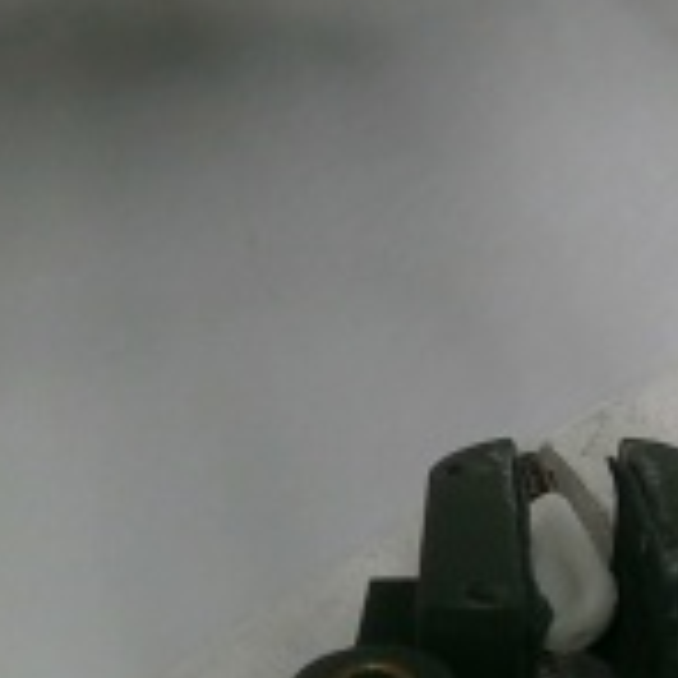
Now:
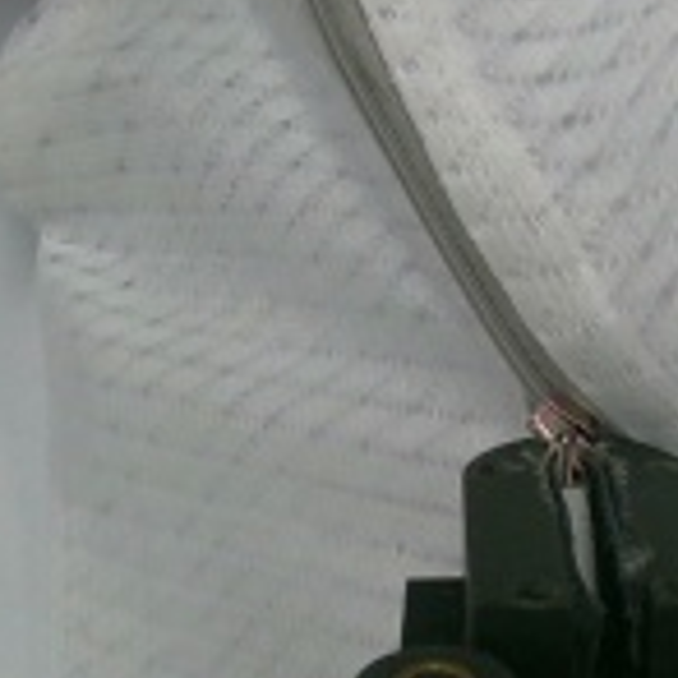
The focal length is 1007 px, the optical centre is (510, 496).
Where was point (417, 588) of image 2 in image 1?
on the gripper
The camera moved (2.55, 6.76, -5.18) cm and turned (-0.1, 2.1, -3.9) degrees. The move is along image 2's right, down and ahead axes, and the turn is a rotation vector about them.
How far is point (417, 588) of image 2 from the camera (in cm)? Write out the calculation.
Match in image 1: it moves with the camera, so can't triangulate
Depth: about 8.9 cm
